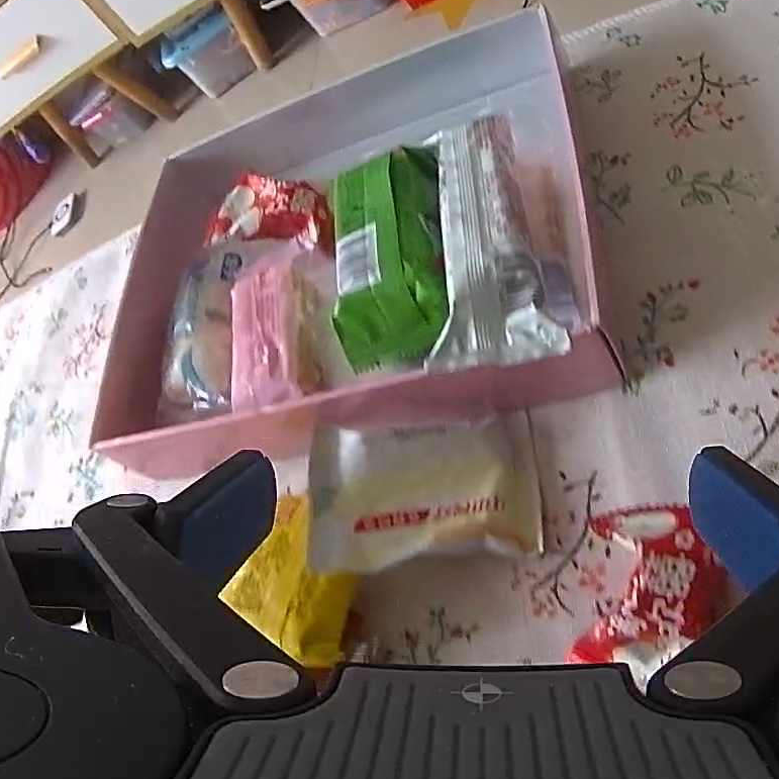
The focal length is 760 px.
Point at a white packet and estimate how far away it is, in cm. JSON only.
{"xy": [446, 490], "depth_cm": 26.8}
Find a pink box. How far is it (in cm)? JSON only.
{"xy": [502, 66], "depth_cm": 38.9}
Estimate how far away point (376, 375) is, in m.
0.313
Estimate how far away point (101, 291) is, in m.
0.468
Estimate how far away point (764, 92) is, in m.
0.328
